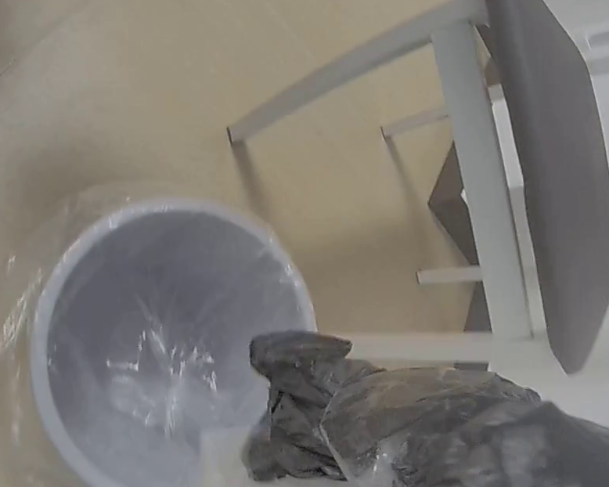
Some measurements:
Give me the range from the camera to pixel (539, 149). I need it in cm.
Approx. 28.5 centimeters
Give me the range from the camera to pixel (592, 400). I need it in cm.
Approx. 62.1 centimeters
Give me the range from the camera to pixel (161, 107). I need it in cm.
Approx. 56.2 centimeters
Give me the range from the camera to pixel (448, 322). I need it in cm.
Approx. 93.3 centimeters
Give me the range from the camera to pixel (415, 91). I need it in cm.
Approx. 96.9 centimeters
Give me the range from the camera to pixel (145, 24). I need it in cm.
Approx. 55.8 centimeters
